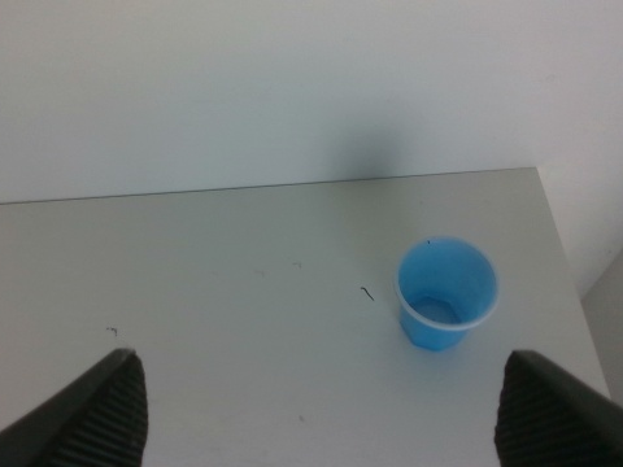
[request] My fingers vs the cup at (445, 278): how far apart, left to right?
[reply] Right by 112 millimetres.
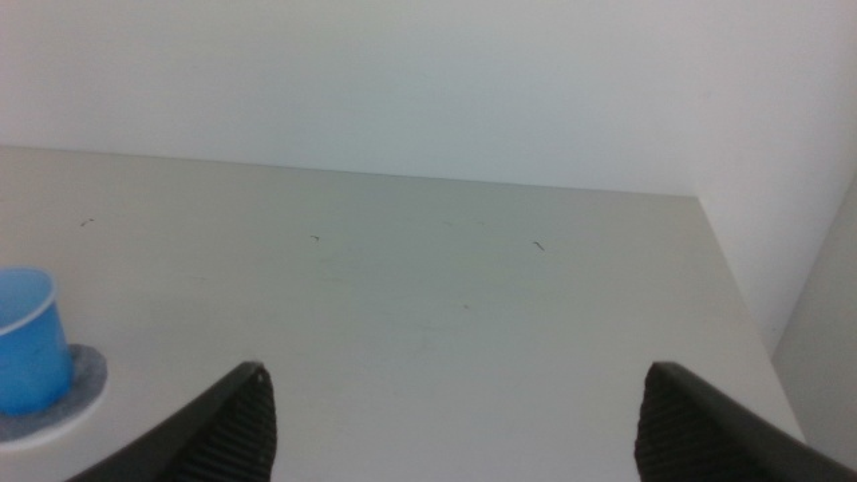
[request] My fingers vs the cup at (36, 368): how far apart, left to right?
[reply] Left by 250 millimetres.
